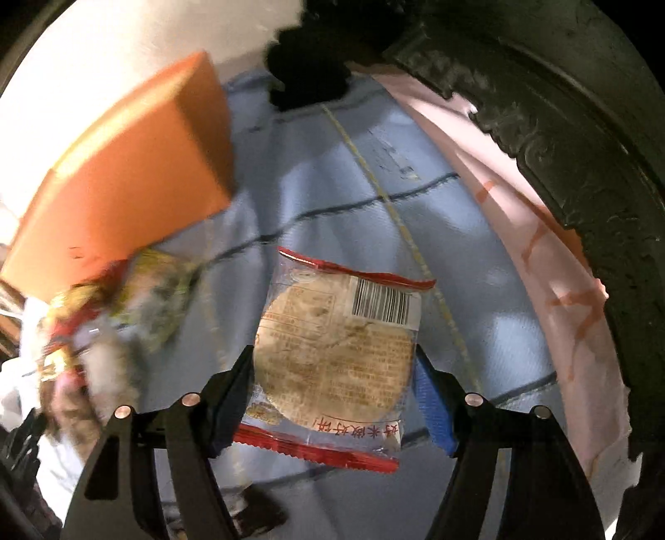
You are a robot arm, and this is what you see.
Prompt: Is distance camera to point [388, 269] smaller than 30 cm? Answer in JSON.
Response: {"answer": true}

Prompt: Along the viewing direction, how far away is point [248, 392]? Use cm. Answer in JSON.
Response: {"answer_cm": 9.1}

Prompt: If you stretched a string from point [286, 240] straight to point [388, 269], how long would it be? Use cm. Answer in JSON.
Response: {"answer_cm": 6.9}

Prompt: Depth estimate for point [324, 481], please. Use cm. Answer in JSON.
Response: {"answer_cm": 10.4}

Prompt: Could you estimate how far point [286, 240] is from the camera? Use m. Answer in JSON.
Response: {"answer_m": 0.165}

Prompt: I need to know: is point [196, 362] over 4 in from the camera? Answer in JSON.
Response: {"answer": true}

